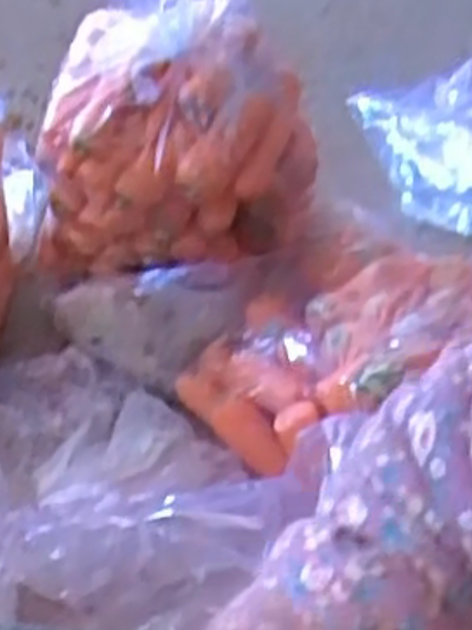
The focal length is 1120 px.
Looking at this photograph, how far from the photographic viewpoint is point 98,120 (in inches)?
45.35

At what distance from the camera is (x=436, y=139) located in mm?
1510

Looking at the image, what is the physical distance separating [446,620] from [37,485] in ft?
2.73

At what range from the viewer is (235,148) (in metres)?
1.17

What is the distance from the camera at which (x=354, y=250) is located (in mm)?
1115

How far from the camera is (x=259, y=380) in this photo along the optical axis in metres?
1.07

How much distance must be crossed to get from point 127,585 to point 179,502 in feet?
0.33

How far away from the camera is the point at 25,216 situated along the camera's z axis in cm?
148.2

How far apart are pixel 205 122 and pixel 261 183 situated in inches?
3.16

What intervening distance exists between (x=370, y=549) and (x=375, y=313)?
704 millimetres

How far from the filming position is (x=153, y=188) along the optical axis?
3.768 ft

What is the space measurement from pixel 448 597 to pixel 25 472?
85.3cm

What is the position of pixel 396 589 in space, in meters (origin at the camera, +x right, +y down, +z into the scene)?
(0.045, 0.077, 0.312)

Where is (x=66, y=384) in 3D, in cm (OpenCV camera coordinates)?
(-18.4, 7.5, 121.1)

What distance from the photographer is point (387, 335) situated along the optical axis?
98.7 centimetres

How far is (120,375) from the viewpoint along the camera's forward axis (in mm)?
1202

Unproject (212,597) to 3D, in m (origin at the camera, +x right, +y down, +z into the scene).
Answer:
(-0.018, 0.231, 0.901)
